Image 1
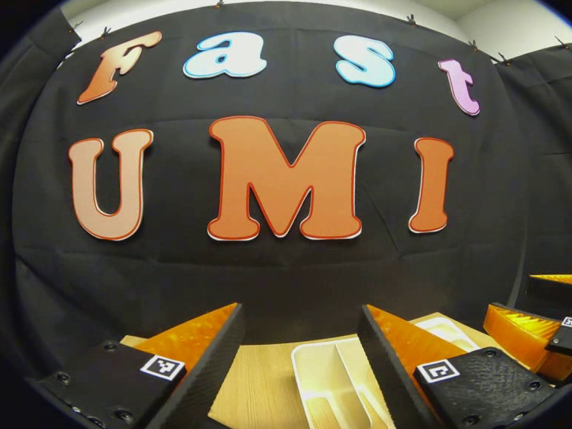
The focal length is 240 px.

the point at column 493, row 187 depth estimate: 22.7 inches
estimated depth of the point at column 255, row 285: 22.0 inches
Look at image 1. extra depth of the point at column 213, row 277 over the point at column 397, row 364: 18.6 inches
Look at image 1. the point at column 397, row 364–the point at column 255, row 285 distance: 20.6 inches
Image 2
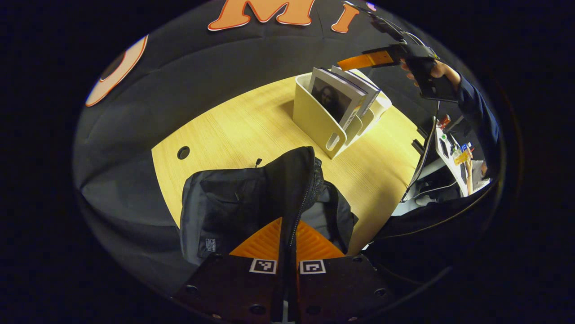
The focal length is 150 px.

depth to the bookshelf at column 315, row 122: 15.6 inches
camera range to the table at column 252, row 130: 18.6 inches
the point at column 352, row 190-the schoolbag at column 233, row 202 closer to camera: The schoolbag at column 233, row 202
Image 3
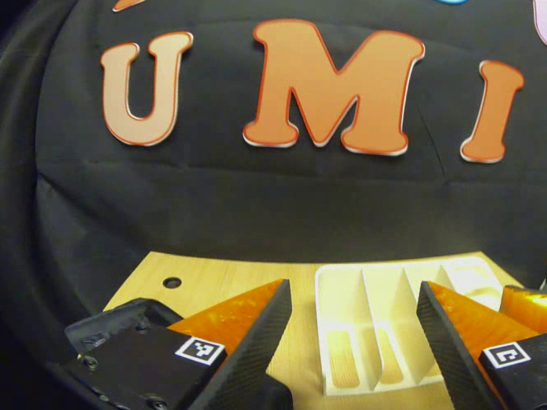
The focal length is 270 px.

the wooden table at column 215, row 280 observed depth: 26.9 inches
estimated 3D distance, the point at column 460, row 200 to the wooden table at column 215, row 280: 27.1 inches
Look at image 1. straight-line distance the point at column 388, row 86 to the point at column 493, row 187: 20.5 inches
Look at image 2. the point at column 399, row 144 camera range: 19.7 inches
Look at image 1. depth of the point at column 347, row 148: 20.0 inches
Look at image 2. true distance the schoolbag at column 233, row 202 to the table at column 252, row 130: 11.1 inches
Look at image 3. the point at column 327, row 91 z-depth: 18.1 inches
